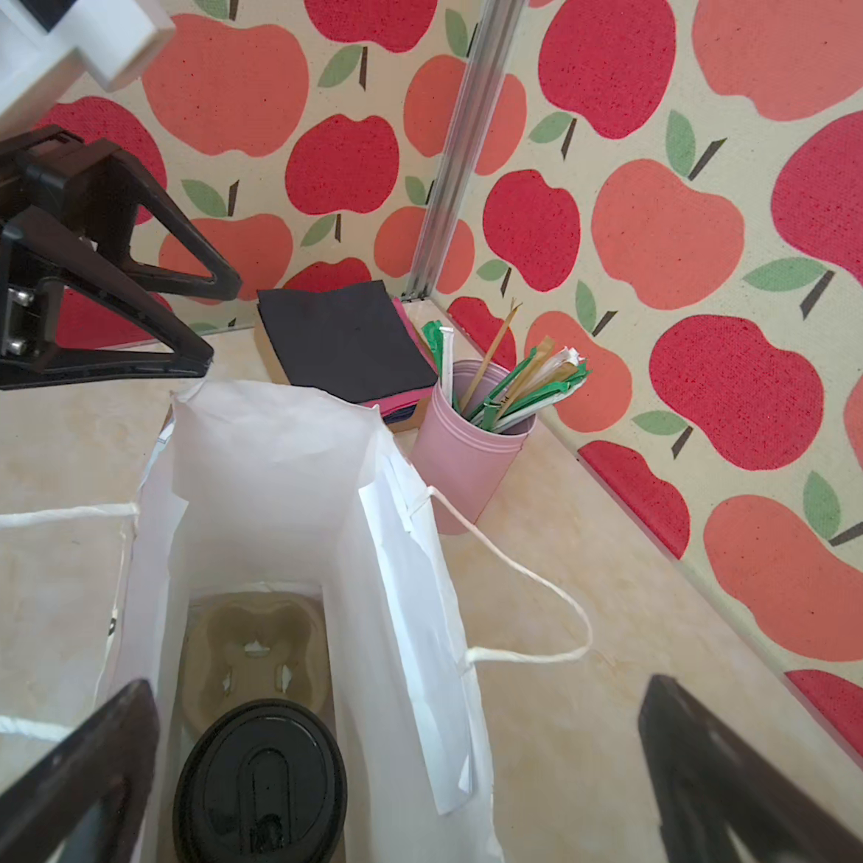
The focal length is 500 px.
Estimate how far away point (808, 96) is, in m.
0.459
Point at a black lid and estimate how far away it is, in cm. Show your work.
Position in the image: (259, 799)
Edge pixels: (176, 791), (346, 791)
Size in the image = 346 - 176 = 170 px
Actual size ≈ 8.6 cm
Distance from the camera = focal length * actual size / size in the image = 500 * 8.6 / 170 = 25.3 cm
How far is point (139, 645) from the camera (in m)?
0.192
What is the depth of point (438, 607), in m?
0.224
